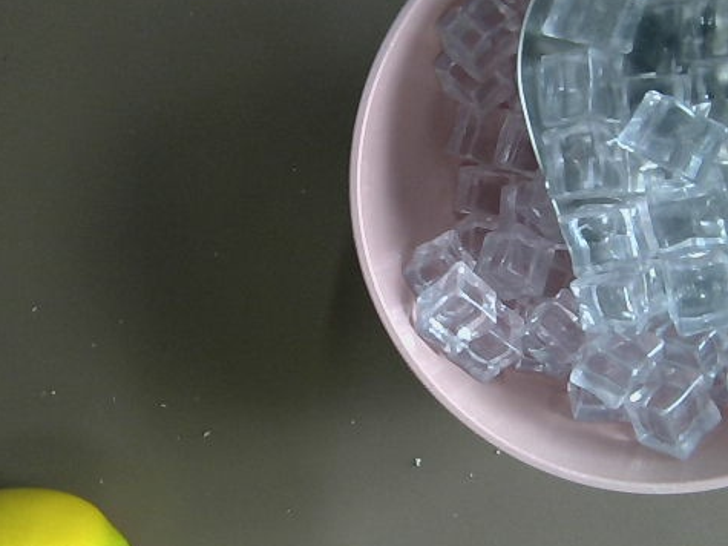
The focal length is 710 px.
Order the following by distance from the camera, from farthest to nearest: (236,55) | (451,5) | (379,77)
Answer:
(236,55)
(451,5)
(379,77)

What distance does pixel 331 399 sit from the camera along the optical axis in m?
0.332

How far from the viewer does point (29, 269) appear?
1.099 ft

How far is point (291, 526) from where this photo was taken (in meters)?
0.336

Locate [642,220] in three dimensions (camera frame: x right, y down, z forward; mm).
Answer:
(94, -18, 235)

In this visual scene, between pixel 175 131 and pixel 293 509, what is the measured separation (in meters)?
0.185

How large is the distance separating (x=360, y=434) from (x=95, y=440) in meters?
0.124

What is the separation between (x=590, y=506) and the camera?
32.9 centimetres

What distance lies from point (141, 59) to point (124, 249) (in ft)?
0.288

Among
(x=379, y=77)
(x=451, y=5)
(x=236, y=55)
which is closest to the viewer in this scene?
(x=379, y=77)

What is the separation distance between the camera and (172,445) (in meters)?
0.336

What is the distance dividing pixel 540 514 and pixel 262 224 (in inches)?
7.39

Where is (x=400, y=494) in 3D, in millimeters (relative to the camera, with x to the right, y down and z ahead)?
(17, 104, 333)

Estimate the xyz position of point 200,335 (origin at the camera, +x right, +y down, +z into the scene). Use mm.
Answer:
(-76, 29, 333)

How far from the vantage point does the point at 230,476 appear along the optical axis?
0.336m

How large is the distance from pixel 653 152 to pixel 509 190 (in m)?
0.066

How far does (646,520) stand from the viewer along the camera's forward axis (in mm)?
329

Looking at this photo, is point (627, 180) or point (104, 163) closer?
point (627, 180)

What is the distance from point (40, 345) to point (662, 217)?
276 millimetres

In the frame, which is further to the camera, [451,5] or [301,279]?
[301,279]

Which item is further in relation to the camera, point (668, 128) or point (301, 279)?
point (301, 279)

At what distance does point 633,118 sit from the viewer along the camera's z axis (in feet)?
0.764

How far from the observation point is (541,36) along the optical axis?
0.232 m
